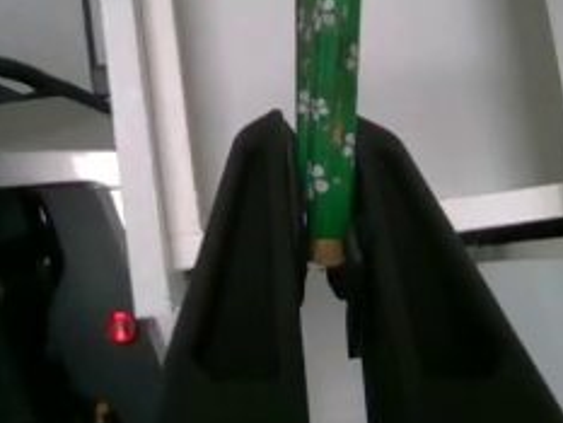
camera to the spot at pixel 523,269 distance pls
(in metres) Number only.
0.480
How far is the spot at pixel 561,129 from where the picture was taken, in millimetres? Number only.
575
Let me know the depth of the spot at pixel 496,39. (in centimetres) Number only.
57.7
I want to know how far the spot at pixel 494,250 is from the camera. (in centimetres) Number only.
53.4
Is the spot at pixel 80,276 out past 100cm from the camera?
nope
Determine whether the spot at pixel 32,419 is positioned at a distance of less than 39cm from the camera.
nope
